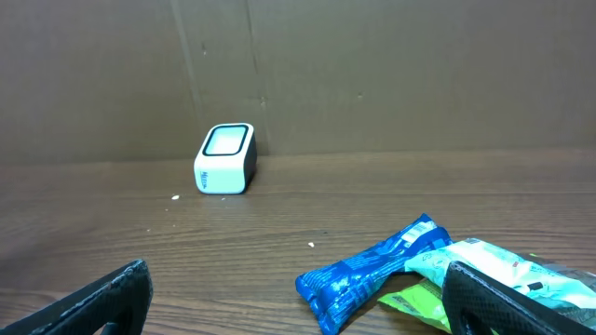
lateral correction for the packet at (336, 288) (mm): 38 to the right
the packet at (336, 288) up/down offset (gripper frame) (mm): 149 down
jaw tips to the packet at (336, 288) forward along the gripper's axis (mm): 137
